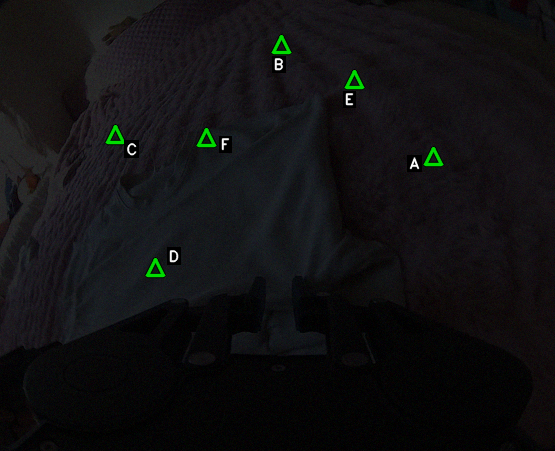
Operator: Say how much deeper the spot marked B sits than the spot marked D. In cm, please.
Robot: 28.4 cm
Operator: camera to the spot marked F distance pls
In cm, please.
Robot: 33.7 cm
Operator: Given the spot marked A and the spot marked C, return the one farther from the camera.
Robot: The spot marked C
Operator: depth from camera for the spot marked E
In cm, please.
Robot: 25.3 cm
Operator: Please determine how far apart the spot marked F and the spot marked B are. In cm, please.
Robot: 38.1 cm
